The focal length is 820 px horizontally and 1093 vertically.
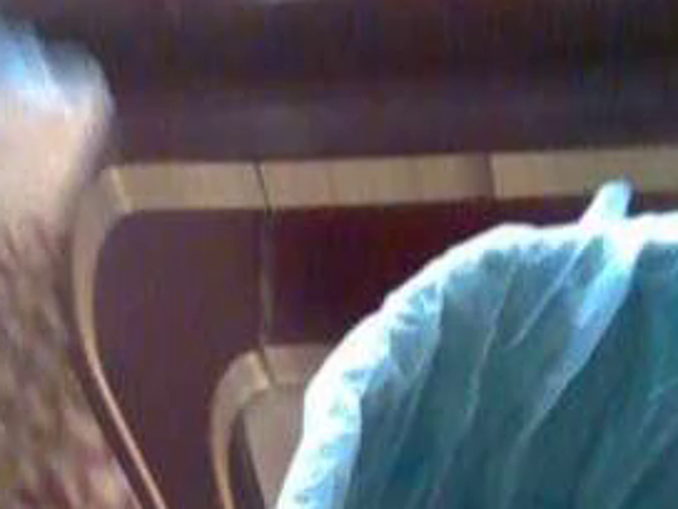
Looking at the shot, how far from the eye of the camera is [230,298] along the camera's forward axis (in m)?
0.497

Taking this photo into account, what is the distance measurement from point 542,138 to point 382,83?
8.3 centimetres

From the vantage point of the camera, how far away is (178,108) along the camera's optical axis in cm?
43.8

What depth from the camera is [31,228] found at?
48.88 inches

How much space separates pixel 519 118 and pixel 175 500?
0.313m

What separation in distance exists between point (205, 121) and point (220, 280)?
0.083m

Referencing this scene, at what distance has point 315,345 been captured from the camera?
50.7 cm

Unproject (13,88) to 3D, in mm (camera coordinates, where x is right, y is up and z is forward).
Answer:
(-631, 242, 1531)

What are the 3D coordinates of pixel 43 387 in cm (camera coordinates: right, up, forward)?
(-37.6, -12.5, 98.4)

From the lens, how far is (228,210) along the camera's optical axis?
47.1cm

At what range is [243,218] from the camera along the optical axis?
47.2 centimetres

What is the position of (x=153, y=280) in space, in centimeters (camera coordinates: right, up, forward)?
(-11.6, -1.2, 49.4)

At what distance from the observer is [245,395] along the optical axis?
1.724 feet

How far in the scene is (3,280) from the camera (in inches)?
44.71

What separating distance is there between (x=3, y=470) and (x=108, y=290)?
0.476 meters

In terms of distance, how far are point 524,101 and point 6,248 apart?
985mm

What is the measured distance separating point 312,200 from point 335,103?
0.160ft

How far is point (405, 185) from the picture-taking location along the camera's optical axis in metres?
0.454
